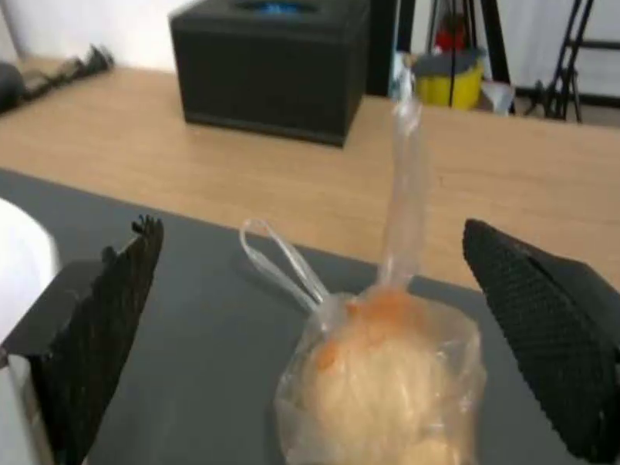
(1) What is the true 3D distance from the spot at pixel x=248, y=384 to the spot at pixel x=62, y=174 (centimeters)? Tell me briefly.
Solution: Close to 30.0 cm.
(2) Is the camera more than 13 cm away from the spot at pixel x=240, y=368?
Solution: Yep.
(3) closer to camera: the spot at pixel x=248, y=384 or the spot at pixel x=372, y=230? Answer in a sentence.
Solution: That's the spot at pixel x=248, y=384.
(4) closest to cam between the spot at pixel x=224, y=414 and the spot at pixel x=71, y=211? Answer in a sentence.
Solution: I'd say the spot at pixel x=224, y=414.
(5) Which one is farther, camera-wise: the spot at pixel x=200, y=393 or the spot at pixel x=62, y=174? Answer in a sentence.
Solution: The farther one is the spot at pixel x=62, y=174.
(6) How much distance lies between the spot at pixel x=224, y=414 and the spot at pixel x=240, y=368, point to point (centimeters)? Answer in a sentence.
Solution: It comes to 2.4 cm.
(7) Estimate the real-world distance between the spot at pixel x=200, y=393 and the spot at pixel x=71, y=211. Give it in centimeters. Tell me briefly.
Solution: About 21.1 cm.
